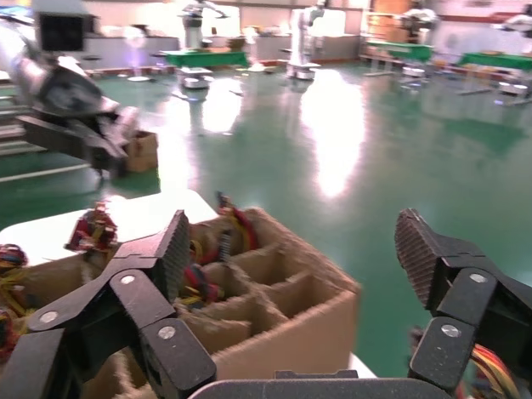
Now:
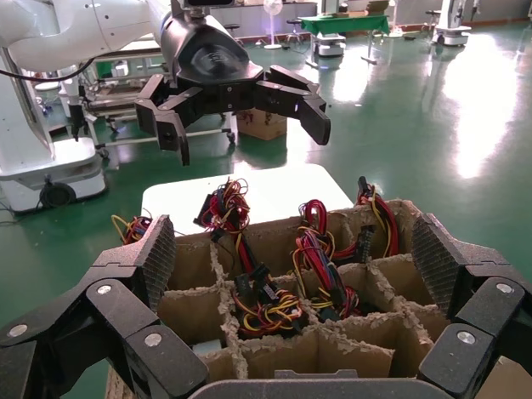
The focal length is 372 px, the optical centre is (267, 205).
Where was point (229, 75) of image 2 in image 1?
[86, 108]
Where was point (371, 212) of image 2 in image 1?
[229, 220]
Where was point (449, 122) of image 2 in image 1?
[309, 146]
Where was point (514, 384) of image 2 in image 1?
[337, 329]
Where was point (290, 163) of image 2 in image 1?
[163, 191]
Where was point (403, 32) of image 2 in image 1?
[264, 67]
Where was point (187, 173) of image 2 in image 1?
[50, 210]
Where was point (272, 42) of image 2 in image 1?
[136, 74]
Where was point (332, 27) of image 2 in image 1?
[196, 61]
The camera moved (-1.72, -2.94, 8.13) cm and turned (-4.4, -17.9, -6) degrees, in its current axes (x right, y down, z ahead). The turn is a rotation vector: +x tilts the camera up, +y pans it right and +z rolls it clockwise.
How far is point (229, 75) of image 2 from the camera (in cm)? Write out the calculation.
Same point in image 1: (86, 108)
Lens distortion: small
Corrected for the turn = (86, 108) rotated by (4.4, 17.9, 6) degrees = (223, 75)
Disparity in x = 223 - 229 = -6 px, too small to triangulate
Estimated depth ≈ 31.7 cm
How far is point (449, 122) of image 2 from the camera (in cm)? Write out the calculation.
Same point in image 1: (309, 146)
Lens distortion: small
Corrected for the turn = (309, 146) rotated by (4.4, 17.9, 6) degrees = (445, 121)
Disparity in x = 445 - 449 = -4 px, too small to triangulate
Estimated depth ≈ 361.8 cm
